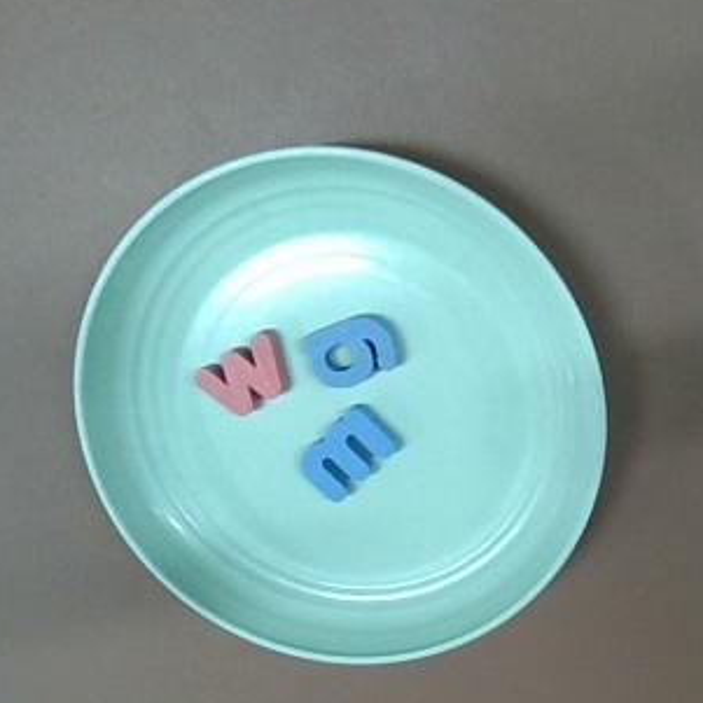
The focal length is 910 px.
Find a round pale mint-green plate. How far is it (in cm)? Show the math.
Pixel: (288, 241)
Edge pixels: (75, 405), (603, 405)
Size in the image = 603 - 75 = 528 px
Real size: about 19.7 cm
Distance from the camera = focal length * real size / size in the image = 910 * 19.7 / 528 = 34.0 cm
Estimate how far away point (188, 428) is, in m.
0.360
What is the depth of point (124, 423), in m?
0.352
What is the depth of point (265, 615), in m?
0.375
